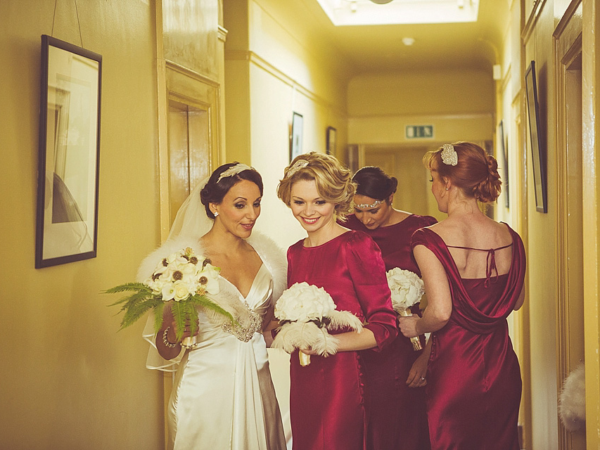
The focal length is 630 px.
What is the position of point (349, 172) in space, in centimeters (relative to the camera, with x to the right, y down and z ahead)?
(21, -23, 272)

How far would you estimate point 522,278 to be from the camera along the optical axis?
110 inches

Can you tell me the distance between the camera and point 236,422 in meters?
2.79

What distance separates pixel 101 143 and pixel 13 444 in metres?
1.41

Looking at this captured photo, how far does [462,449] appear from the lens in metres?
2.77

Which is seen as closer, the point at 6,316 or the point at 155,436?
the point at 6,316

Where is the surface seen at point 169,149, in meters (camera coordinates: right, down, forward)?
(-0.79, -0.46, 3.80)

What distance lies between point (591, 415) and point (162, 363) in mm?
1947

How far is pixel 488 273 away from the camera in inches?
107

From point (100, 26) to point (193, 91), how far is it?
1.15m

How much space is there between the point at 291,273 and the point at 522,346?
287 cm

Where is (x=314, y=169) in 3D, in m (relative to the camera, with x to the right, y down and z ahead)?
(0.06, -0.23, 2.63)

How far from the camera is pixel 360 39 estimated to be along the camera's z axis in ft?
27.8

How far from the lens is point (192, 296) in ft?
7.94

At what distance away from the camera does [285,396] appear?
19.1 ft

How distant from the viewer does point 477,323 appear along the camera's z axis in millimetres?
2750

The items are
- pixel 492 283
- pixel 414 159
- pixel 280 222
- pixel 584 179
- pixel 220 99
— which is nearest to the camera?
pixel 584 179

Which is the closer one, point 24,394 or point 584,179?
point 584,179

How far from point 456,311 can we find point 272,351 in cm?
305

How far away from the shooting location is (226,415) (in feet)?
9.19

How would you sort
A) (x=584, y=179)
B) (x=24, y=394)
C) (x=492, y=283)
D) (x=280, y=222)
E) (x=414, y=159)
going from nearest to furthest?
(x=584, y=179) → (x=24, y=394) → (x=492, y=283) → (x=280, y=222) → (x=414, y=159)

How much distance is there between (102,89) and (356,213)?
1705 millimetres
